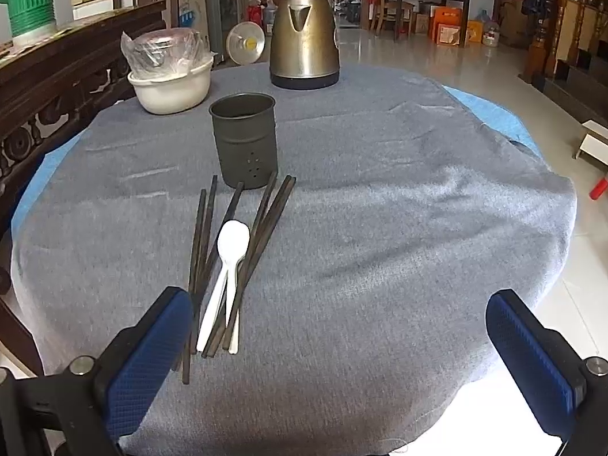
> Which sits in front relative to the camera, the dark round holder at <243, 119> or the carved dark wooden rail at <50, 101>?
dark round holder
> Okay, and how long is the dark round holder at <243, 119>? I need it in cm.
12
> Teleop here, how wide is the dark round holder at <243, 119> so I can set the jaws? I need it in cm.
7
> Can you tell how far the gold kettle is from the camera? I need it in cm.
68
